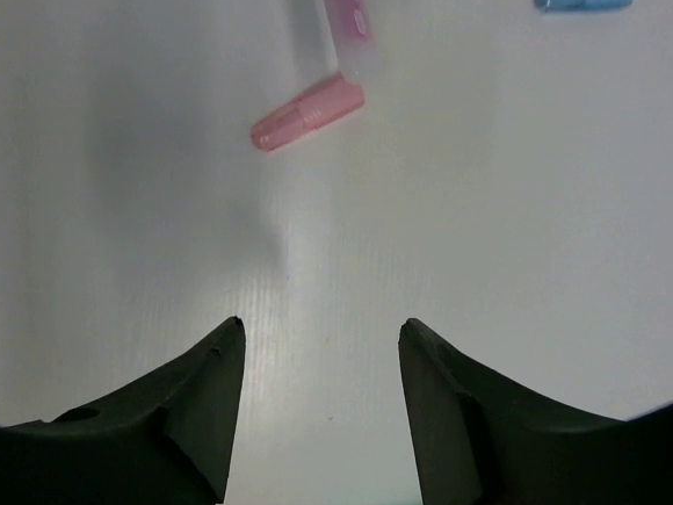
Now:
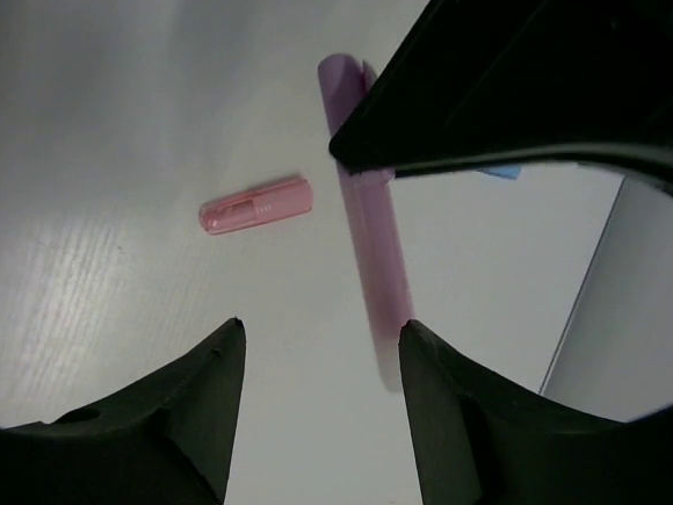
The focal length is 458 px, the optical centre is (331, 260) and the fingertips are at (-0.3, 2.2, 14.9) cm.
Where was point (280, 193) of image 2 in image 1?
[323, 93]
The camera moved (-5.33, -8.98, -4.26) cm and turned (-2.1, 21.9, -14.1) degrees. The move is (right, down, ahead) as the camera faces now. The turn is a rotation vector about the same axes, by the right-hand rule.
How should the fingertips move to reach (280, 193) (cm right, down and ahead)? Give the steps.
Match in image 1: (323, 93)
Lens distortion: small
Corrected for the turn = (323, 93) rotated by (2.1, -21.9, 14.1) degrees = (187, 43)
Shift in y = 43 - 193 = -150 px
Pixels from centre = 43 - 260 = -217 px
Depth = (focal length × move down - pixels from centre × move ahead) / shift = (458 × (-8.98) - (-217) × (-4.26)) / (-150) = (-4112.84 - 924.42) / (-150) = -5037.26 / (-150) = 33.6 cm
Right of the camera = (x - centre x) × depth / focal length = (280 - 331) × 33.6 / 458 = -3.7 cm
Down from the camera = (y - centre y) × depth / focal length = (193 - 260) × 33.6 / 458 = -4.9 cm
From the fingertips = (right, down, depth) - fingertips = (-3.7, -4.9, 33.6) - (-0.3, 2.2, 14.9) = (-3.4, -7.1, 18.7) cm
If I closed now, would that point be between the fingertips? no
